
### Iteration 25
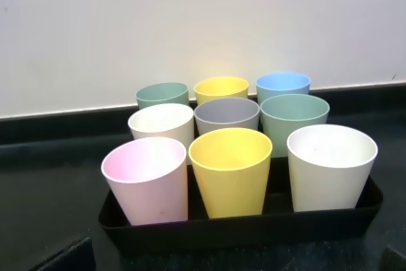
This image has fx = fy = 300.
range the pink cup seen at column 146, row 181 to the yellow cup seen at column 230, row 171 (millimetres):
67

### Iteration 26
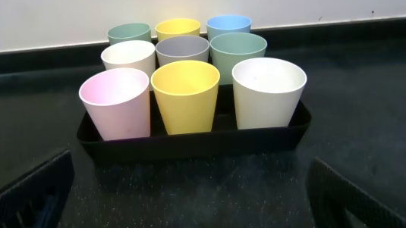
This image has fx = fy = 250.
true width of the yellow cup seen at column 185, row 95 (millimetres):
63
